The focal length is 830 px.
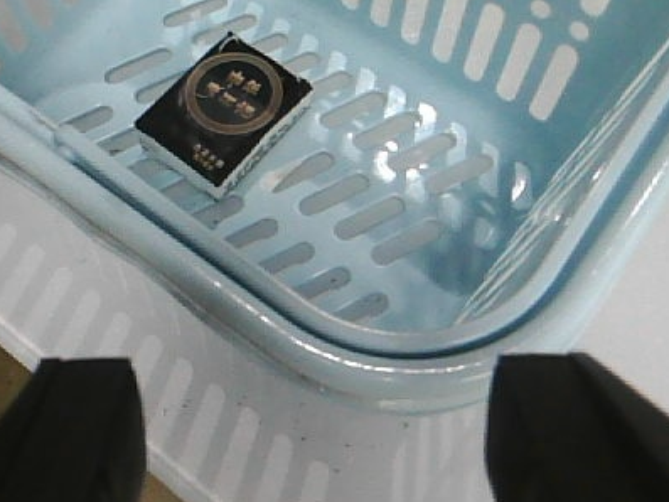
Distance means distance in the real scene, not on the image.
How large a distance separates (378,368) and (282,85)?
0.24m

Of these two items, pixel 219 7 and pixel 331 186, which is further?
pixel 219 7

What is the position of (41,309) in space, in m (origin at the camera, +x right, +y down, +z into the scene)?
(-0.140, 0.028, 0.395)

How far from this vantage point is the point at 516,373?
0.11 metres

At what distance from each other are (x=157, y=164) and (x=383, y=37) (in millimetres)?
136

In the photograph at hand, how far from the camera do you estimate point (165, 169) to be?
412mm

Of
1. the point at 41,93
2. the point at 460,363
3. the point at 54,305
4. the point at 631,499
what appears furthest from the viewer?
the point at 41,93

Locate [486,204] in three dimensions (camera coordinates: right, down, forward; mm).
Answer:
(75, -23, 415)

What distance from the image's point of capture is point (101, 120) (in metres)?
0.42

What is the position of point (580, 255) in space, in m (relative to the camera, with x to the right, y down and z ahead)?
(0.061, 0.001, 0.212)

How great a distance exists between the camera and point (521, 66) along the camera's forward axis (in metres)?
0.39

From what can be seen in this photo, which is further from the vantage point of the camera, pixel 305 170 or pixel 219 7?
pixel 219 7

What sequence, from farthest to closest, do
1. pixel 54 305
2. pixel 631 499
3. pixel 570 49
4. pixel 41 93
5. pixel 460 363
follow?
pixel 41 93 > pixel 54 305 > pixel 570 49 > pixel 460 363 > pixel 631 499

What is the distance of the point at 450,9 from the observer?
1.274ft

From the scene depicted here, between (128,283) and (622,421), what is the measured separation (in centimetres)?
33.2

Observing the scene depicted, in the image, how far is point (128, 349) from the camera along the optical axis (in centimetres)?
38.8

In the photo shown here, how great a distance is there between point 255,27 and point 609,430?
1.280 ft

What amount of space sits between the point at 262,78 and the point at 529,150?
0.14m

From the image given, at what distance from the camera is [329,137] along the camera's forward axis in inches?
16.82

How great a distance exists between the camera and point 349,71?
0.44 meters

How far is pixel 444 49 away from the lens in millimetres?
413

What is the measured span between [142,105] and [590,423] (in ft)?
1.20

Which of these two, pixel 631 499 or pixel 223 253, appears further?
pixel 223 253
